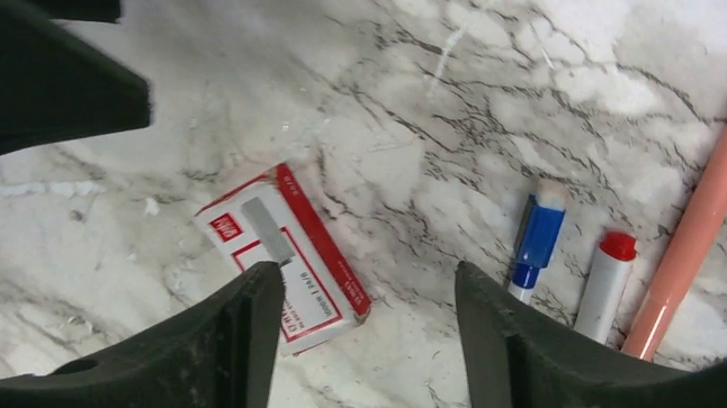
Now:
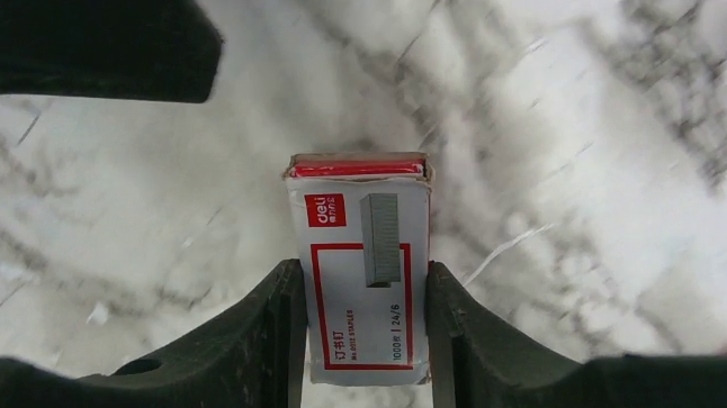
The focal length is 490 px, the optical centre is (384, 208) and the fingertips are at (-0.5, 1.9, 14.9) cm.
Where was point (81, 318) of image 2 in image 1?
[140, 215]
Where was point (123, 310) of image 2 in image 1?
[167, 198]
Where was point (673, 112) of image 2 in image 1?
out of view
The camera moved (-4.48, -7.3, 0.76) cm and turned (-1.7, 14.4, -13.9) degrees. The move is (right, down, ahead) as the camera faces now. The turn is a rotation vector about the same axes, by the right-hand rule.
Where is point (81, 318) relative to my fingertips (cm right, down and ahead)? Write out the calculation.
In image 1: (140, 215)
Lens distortion: small
Without the rotation = (140, 215) rotated by (1.7, -14.4, 13.9) degrees = (-31, 114)
Parallax in y = 114 - 318 = -204 px
Pixels from centre = 114 - 208 = -94 px
Depth = (focal length * move down - pixels from centre * move ahead) / parallax = (490 * (-7.3) - (-94) * 0.76) / (-204) = (-3577 - (-71.44)) / (-204) = -3505.56 / (-204) = 17.2 cm
Right of the camera ~ -10.8 cm
Down from the camera ~ 3.9 cm
From the fingertips = (right, down, depth) - fingertips = (-10.8, 3.9, 17.2) - (-0.5, 1.9, 14.9) = (-10.3, 2.0, 2.3) cm
If I closed now, would that point be between the fingertips? no
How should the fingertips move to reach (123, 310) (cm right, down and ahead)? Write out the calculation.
In image 1: (167, 198)
Lens distortion: small
Without the rotation = (167, 198) rotated by (1.7, -14.4, 13.9) degrees = (10, 104)
Parallax in y = 104 - 310 = -206 px
Pixels from centre = 104 - 208 = -104 px
Depth = (focal length * move down - pixels from centre * move ahead) / parallax = (490 * (-7.3) - (-104) * 0.76) / (-206) = (-3577 - (-79.04)) / (-206) = -3497.96 / (-206) = 17.0 cm
Right of the camera ~ -9.2 cm
Down from the camera ~ 3.6 cm
From the fingertips = (right, down, depth) - fingertips = (-9.2, 3.6, 17.0) - (-0.5, 1.9, 14.9) = (-8.7, 1.7, 2.1) cm
If I closed now, would that point be between the fingertips? no
